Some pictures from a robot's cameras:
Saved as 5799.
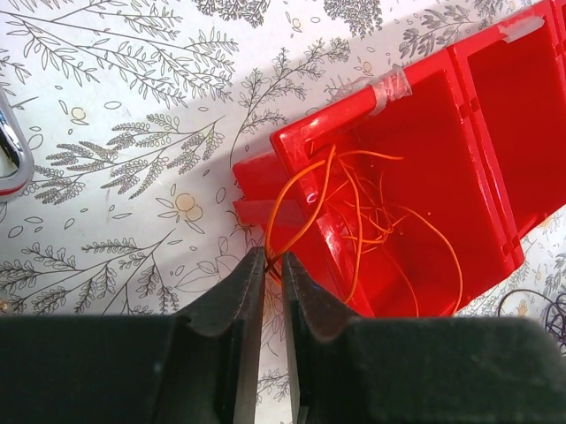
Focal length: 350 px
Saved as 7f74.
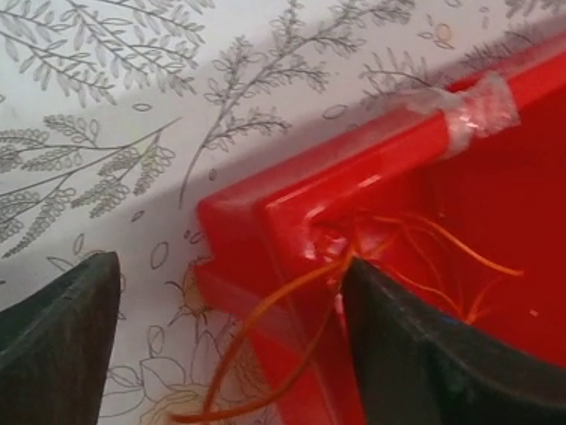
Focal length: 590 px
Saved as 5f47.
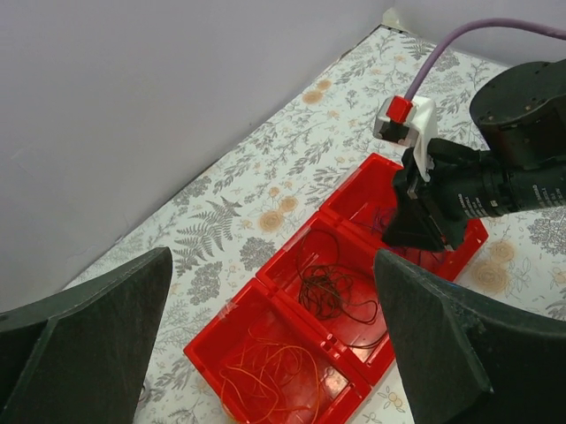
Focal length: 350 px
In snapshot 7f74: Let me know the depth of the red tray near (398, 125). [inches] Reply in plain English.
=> Measured from the camera, the red tray near (398, 125) is 6.0 inches away.
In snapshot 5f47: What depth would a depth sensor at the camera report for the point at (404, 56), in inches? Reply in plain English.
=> The camera's distance to the point at (404, 56) comes out to 27.5 inches.
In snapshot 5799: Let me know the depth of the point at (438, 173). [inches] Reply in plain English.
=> The picture puts the point at (438, 173) at a depth of 8.3 inches.
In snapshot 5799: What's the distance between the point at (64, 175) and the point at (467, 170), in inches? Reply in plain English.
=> The distance from the point at (64, 175) to the point at (467, 170) is 8.4 inches.
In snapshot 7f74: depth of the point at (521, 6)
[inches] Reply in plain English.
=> The point at (521, 6) has a depth from the camera of 10.7 inches.
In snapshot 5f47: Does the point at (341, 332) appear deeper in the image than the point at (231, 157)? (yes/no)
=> no
